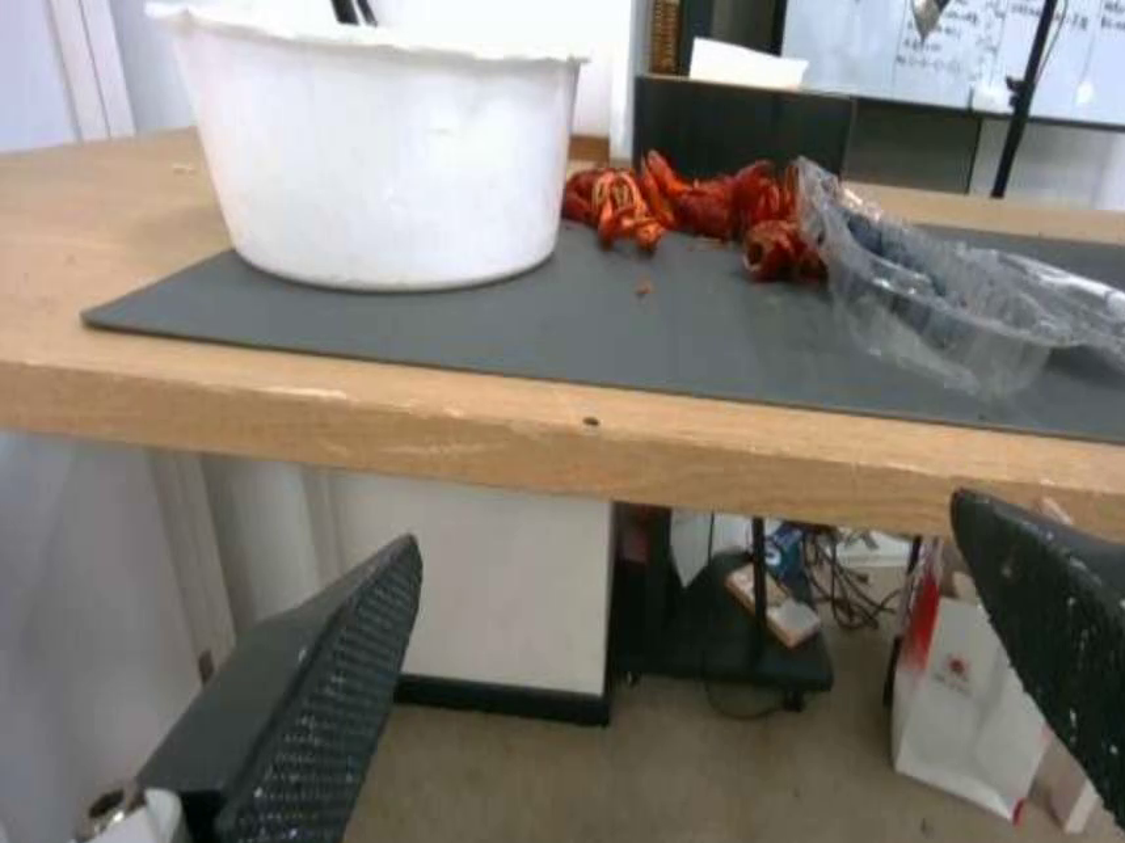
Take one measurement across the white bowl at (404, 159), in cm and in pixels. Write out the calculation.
Real size ≈ 18.2 cm
Endpoints: (201, 136), (563, 178)
Size in pixels = sqrt((563 - 201)^2 + (178 - 136)^2) = 364 px
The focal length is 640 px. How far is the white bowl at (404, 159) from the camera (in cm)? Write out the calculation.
Depth = focal length * real size / size in pixels = 640 * 18.2 / 364 = 32.0 cm
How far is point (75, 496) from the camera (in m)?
0.81
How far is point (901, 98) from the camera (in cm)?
235.7
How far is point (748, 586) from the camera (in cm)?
135.9
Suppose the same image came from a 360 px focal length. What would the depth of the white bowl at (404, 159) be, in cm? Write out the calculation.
Depth = focal length * real size / size in pixels = 360 * 18.2 / 364 = 18.0 cm
